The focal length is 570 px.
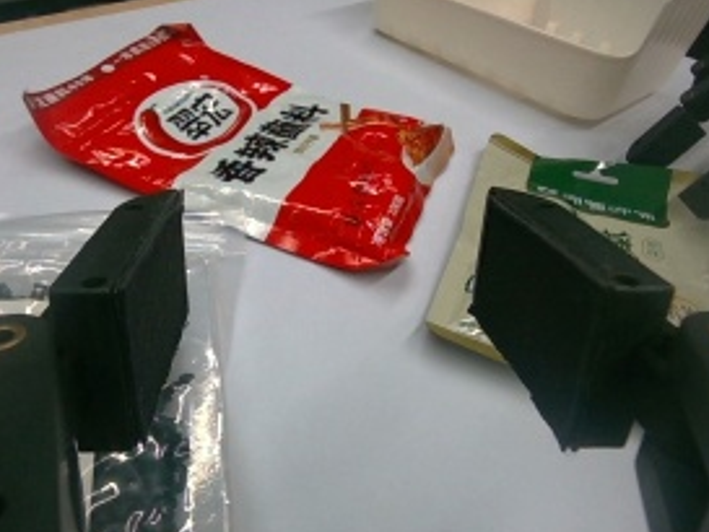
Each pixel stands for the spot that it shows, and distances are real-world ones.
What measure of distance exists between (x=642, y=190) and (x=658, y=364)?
284mm

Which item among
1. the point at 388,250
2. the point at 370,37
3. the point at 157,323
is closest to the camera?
the point at 157,323

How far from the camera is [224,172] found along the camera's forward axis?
0.939ft

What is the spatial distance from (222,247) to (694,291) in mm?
225

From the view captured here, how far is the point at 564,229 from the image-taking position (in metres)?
0.094

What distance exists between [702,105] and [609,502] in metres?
0.246

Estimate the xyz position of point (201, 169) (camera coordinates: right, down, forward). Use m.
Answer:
(-0.081, -0.051, 0.289)

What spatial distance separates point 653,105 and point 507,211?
41.6 centimetres

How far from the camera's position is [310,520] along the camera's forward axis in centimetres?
17.3

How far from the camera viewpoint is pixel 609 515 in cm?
19.5

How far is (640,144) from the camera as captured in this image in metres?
0.350

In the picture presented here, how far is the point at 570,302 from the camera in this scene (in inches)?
3.33

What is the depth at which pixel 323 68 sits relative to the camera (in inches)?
16.63

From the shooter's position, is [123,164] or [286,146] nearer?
[123,164]

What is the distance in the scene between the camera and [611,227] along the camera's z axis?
0.312 m

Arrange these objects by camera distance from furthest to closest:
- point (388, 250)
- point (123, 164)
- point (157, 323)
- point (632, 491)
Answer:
1. point (123, 164)
2. point (388, 250)
3. point (632, 491)
4. point (157, 323)

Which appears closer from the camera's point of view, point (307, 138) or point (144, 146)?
point (144, 146)

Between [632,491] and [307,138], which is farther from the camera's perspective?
[307,138]

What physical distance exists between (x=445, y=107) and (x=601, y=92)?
0.099m

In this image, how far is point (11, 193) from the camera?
0.262 metres

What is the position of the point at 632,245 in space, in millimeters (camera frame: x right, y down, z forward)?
(141, -11, 303)

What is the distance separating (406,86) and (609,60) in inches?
5.16

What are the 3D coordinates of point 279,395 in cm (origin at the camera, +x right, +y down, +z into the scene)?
(-2.8, 4.7, 20.5)
